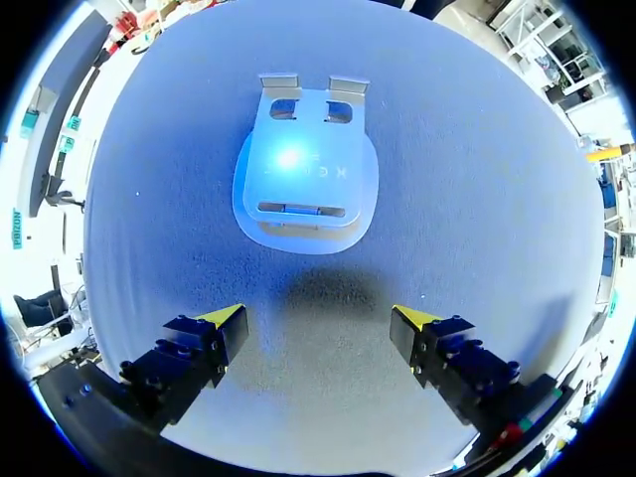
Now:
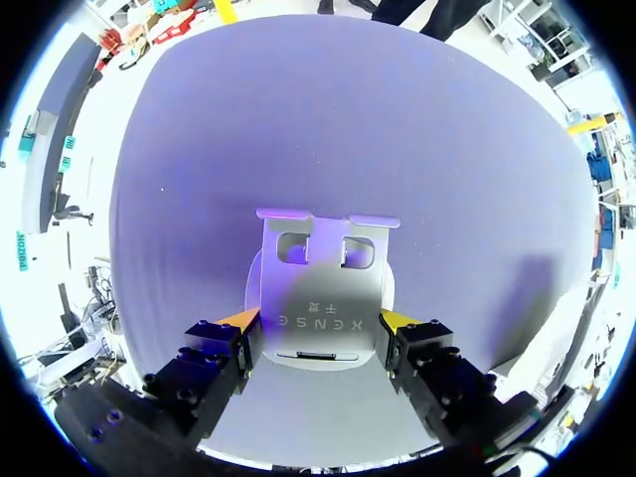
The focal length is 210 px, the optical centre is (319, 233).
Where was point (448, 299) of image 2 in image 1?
hidden
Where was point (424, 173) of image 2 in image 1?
[480, 211]
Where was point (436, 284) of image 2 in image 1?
hidden
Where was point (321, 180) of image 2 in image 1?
hidden
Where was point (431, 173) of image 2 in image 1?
[487, 211]
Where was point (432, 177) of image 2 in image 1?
[487, 217]
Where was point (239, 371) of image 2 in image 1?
on the gripper
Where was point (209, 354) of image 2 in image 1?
on the gripper
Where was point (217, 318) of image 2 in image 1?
hidden
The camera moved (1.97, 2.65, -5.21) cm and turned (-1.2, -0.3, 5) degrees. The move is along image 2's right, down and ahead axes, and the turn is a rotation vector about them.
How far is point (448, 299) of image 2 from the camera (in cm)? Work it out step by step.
In image 1: hidden, so can't triangulate
Depth by eye ≈ 17.6 cm
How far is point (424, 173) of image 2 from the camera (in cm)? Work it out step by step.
In image 1: (480, 211)
Lens distortion: too large to triangulate
Depth by eye ≈ 17.1 cm
